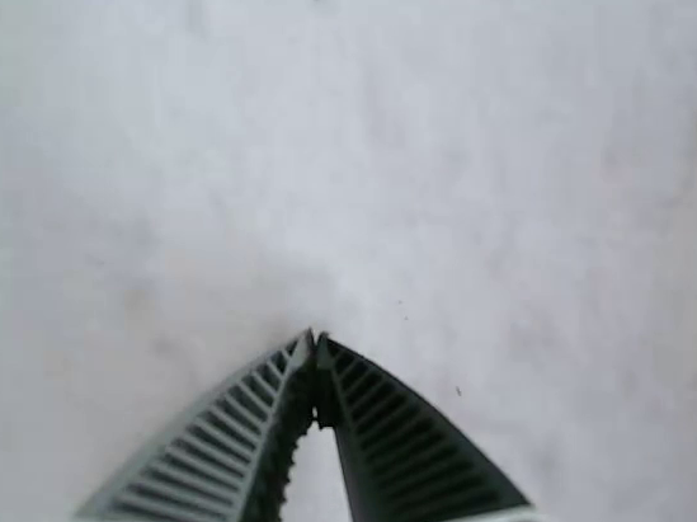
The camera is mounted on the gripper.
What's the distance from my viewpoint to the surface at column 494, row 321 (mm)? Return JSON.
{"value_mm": 134}
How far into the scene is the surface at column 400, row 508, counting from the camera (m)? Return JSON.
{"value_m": 0.086}
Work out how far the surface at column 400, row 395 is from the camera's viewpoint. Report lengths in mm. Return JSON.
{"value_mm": 106}
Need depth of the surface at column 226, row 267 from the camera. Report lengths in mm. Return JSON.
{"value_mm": 135}
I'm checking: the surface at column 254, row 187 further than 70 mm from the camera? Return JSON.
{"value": true}
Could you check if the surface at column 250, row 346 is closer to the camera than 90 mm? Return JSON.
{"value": false}
